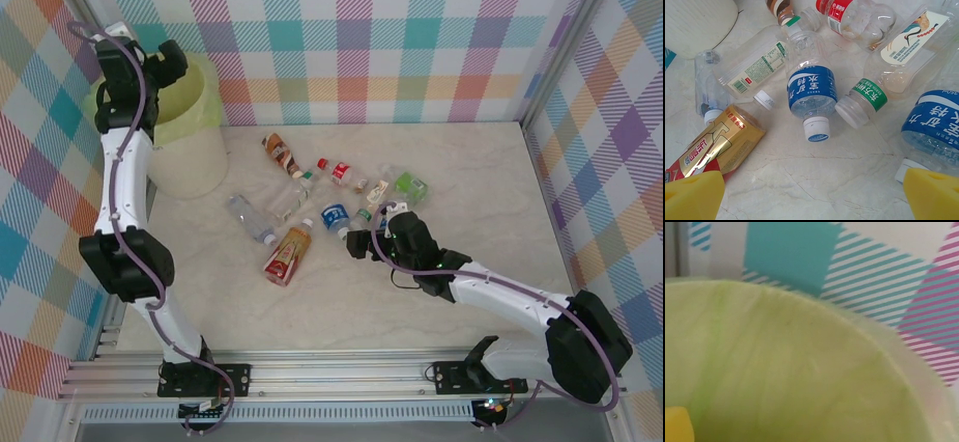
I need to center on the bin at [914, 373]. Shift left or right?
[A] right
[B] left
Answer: [A] right
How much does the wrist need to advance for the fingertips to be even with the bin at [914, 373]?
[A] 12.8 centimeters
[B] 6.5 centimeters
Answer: [A] 12.8 centimeters
